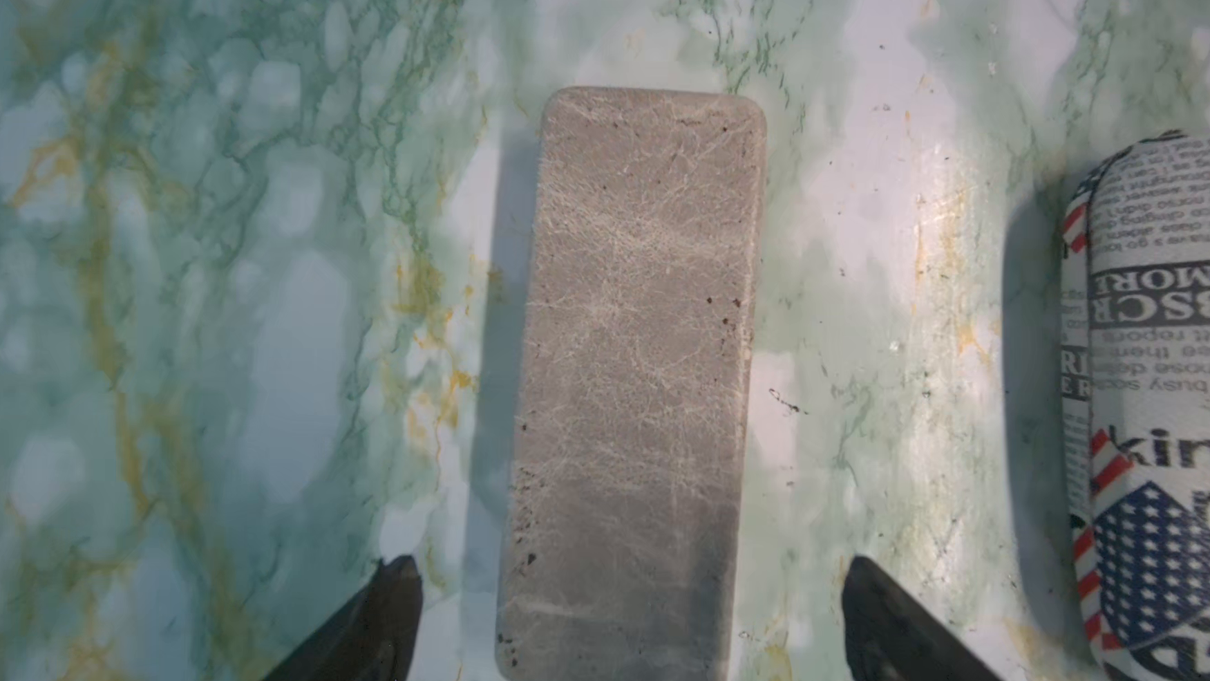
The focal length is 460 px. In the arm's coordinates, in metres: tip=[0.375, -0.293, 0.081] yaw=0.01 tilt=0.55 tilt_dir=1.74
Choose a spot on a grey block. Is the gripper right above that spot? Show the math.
Grey block: at (617, 563)
Going straight down, the gripper lands at: (636, 520)
Error right in the picture ≈ -0.006 m
Error up in the picture ≈ -0.011 m
Picture right, in the arm's axes = (cos(yaw), sin(yaw)) = (cos(0.01), sin(0.01)) = (1.000, 0.010)
Picture up, in the arm's axes = (-sin(yaw), cos(yaw)) = (-0.010, 1.000)
Move = error right × picture right + error up × picture up = -0.006 × (1.000, 0.010) + (-0.011) × (-0.010, 1.000) = (-0.006, -0.011) m
New position = tip + move = (0.375, -0.293) + (-0.006, -0.011) = (0.369, -0.304) m
Length of the move = √((-0.006)² + (-0.011)²) = 0.013 m
Lined up (within 0.02 m)? 0.013 < 0.02, so yes
